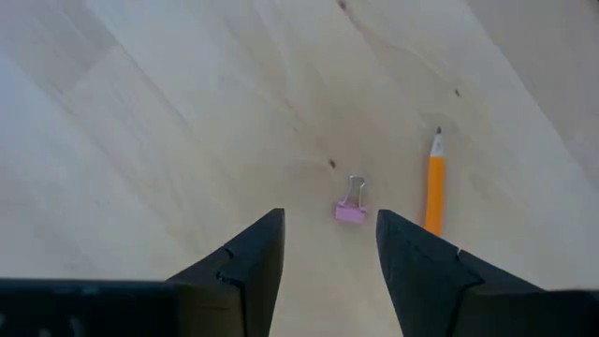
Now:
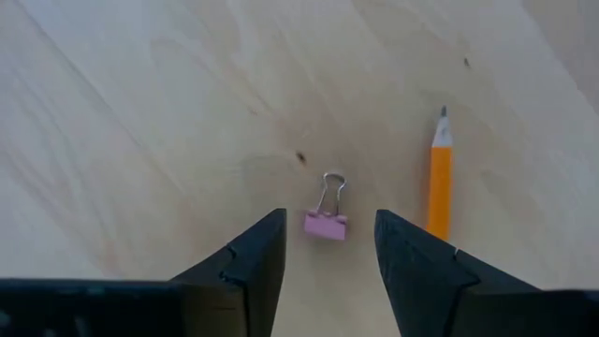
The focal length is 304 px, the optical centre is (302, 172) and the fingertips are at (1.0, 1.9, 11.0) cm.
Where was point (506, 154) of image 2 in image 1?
[487, 161]
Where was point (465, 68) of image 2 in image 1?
[456, 97]
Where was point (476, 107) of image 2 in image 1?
[464, 126]
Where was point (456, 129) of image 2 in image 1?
[449, 142]
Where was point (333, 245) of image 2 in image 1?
[357, 228]
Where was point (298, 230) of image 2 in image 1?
[331, 217]
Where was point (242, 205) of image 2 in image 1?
[288, 198]
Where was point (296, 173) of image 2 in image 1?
[328, 175]
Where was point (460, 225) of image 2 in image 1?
[452, 215]
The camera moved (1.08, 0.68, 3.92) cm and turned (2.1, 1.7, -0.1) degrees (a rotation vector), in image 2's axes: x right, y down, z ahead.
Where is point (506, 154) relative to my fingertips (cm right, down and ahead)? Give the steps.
Same point in image 1: (487, 161)
Lens distortion: small
Corrected for the turn = (487, 161) rotated by (-2.1, -1.7, 0.1) degrees = (475, 173)
Disparity in x = 475 − 506 = -31 px
Pixels from centre = 475 − 302 = 173 px
Depth = (focal length × move right − pixels from centre × move ahead) / disparity = (304 × 1.08 − 173 × 3.92) / (-31) = (328.32 − 678.16) / (-31) = -349.84 / (-31) = 11.3 cm
Right of the camera = (x − centre x) × depth / focal length = (506 − 302) × 11.3 / 304 = 7.6 cm
Down from the camera = (y − centre y) × depth / focal length = (154 − 172) × 11.3 / 304 = -0.7 cm
From the fingertips = (right, down, depth) − fingertips = (7.6, -0.7, 11.3) − (1.0, 1.9, 11.0) = (6.6, -2.6, 0.3) cm
Between the fingers? no
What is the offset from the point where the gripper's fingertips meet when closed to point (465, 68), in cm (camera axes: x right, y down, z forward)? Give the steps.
Same point in image 1: (456, 97)
Lens distortion: small
Corrected for the turn = (456, 97) rotated by (-2.1, -1.7, 0.1) degrees = (444, 110)
Disparity in y = 110 − 68 = 42 px
Pixels from centre = 110 − 172 = -62 px
Depth = (focal length × move down − pixels from centre × move ahead) / disparity = (304 × 0.68 − (-62) × 3.92) / 42 = (206.72 − (-243.04)) / 42 = 449.76 / 42 = 10.7 cm
Right of the camera = (x − centre x) × depth / focal length = (465 − 302) × 10.7 / 304 = 5.7 cm
Down from the camera = (y − centre y) × depth / focal length = (68 − 172) × 10.7 / 304 = -3.7 cm
From the fingertips = (right, down, depth) − fingertips = (5.7, -3.7, 10.7) − (1.0, 1.9, 11.0) = (4.7, -5.6, -0.3) cm
Between the fingers? no
